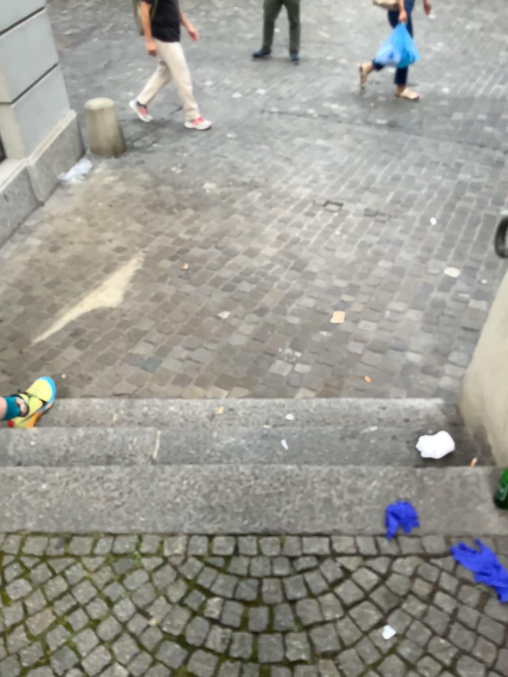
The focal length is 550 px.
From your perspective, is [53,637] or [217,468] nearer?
[53,637]

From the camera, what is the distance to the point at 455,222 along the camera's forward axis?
398 cm

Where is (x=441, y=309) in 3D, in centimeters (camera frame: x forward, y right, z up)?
(317, 108, 13)

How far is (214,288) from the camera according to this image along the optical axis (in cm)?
336

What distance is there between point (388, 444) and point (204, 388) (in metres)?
0.97

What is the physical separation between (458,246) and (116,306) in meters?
2.27

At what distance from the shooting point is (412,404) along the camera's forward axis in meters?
2.43

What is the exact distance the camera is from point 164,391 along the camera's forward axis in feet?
8.73

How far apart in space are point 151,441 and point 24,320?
145 centimetres

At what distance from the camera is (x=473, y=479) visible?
1.75 meters

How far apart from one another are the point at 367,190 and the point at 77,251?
90.3 inches

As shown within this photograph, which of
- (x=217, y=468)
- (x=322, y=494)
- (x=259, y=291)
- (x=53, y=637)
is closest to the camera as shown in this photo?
(x=53, y=637)

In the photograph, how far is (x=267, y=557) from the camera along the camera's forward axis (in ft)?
5.08

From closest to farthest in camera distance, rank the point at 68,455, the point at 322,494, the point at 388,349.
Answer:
the point at 322,494 → the point at 68,455 → the point at 388,349

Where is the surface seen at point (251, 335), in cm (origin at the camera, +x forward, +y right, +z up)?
(300, -1, -2)

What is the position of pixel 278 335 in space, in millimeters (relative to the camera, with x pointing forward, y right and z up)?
(3004, 135, -25)

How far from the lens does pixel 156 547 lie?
1584mm

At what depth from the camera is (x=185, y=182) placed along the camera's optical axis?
463 centimetres

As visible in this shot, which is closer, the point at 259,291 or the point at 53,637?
the point at 53,637

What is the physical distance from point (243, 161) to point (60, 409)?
3183 millimetres

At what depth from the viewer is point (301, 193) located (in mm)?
4391

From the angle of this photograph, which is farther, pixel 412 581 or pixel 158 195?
pixel 158 195

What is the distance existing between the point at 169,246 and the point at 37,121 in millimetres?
1544
